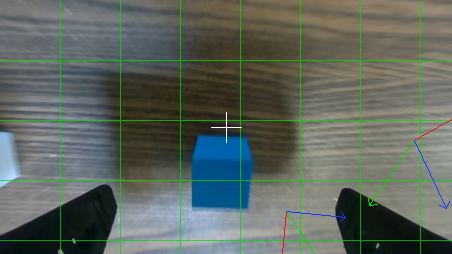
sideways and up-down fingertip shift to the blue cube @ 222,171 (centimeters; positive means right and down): 0, -1
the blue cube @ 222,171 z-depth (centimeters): 10
